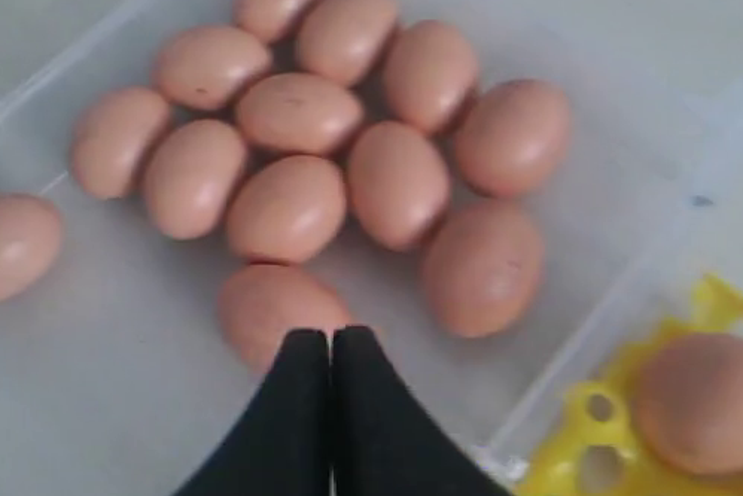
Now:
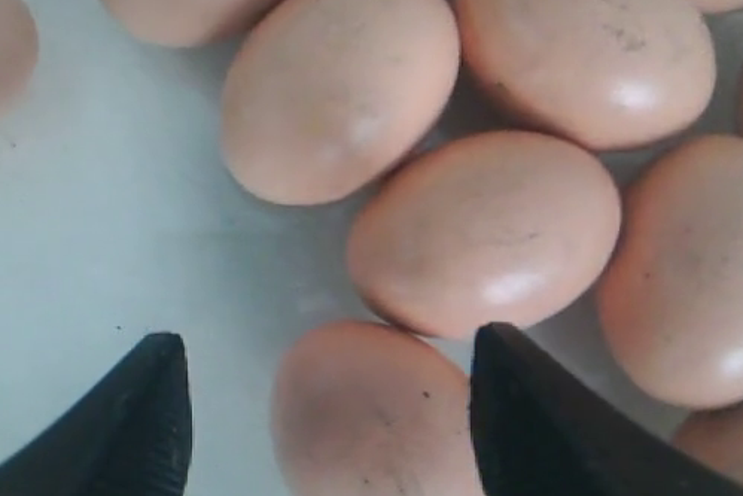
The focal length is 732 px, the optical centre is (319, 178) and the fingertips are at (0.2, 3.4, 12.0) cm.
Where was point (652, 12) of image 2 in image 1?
[311, 91]
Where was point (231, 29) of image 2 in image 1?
[138, 174]
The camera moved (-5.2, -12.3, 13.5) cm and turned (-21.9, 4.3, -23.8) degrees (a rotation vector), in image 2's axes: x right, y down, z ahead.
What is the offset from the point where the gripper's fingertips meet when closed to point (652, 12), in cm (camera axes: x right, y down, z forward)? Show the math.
Same point in image 1: (311, 91)
Lens distortion: small
With the camera's turn undone = (311, 91) rotated by (21.9, -4.3, 23.8) degrees = (356, -221)
Shift in x = 356 - 652 = -296 px
Pixels from centre = 356 - 319 = 37 px
Depth = (focal length * move right - pixels from centre * move ahead) / shift = (732 * (-5.2) - 37 * 13.5) / (-296) = (-3806.4 - 499.5) / (-296) = -4305.9 / (-296) = 14.5 cm
Right of the camera = (x - centre x) * depth / focal length = (652 - 319) * 14.5 / 732 = 6.6 cm
Down from the camera = (y - centre y) * depth / focal length = (12 - 178) * 14.5 / 732 = -3.3 cm
Offset = (right, down, depth) - fingertips = (6.6, -3.3, 14.5) - (0.2, 3.4, 12.0) = (6.4, -6.7, 2.5) cm
Is that point where the fingertips would close? no
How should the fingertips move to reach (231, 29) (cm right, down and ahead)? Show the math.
Same point in image 1: (138, 174)
Lens distortion: small
With the camera's turn undone = (138, 174) rotated by (21.9, -4.3, 23.8) degrees = (140, -214)
Shift in y = -214 - 29 = -243 px
Pixels from centre = -214 - 178 = -392 px
Depth = (focal length * move down - pixels from centre * move ahead) / shift = (732 * (-12.3) - (-392) * 13.5) / (-243) = (-9003.6 - (-5292)) / (-243) = -3711.6 / (-243) = 15.3 cm
Right of the camera = (x - centre x) * depth / focal length = (231 - 319) * 15.3 / 732 = -1.8 cm
Down from the camera = (y - centre y) * depth / focal length = (29 - 178) * 15.3 / 732 = -3.1 cm
Offset = (right, down, depth) - fingertips = (-1.8, -3.1, 15.3) - (0.2, 3.4, 12.0) = (-2.0, -6.5, 3.3) cm
Is that point where the fingertips would close? no
